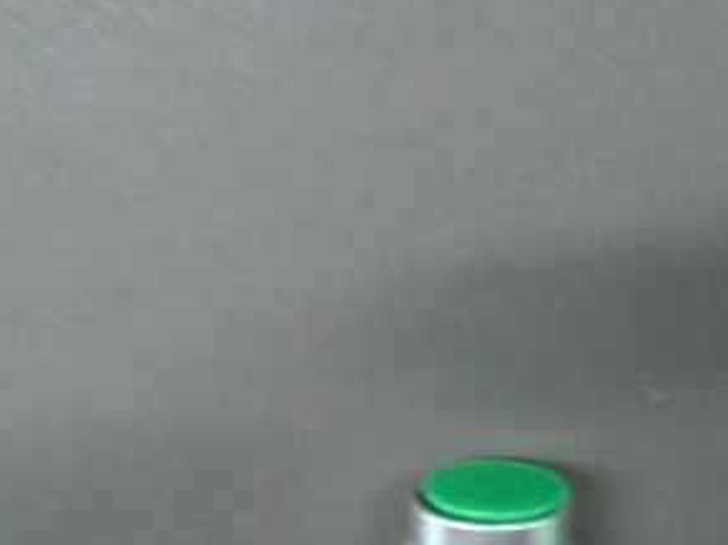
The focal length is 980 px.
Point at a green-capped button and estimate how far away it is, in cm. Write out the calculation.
Location: (480, 488)
Edge pixels: (420, 491), (568, 491)
Apparent size = 568 - 420 = 148 px
Actual size: about 2.5 cm
Distance = focal length * actual size / apparent size = 980 * 2.5 / 148 = 16.6 cm
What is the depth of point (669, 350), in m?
0.169
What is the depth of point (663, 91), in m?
0.158
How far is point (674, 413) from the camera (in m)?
0.172
